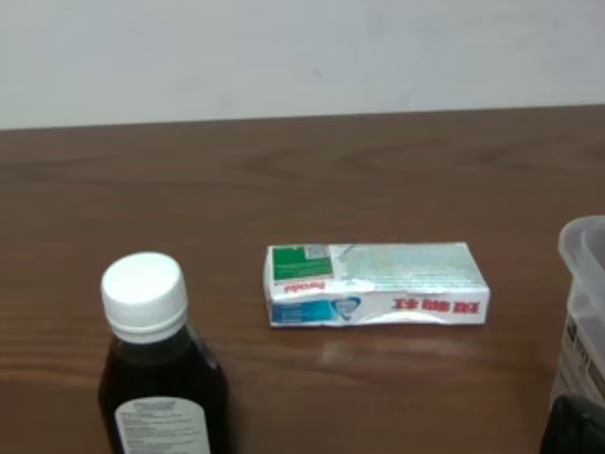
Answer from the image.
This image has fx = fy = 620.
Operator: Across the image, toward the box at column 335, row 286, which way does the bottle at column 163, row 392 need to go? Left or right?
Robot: right
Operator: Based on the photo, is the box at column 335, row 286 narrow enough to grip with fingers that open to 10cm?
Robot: yes
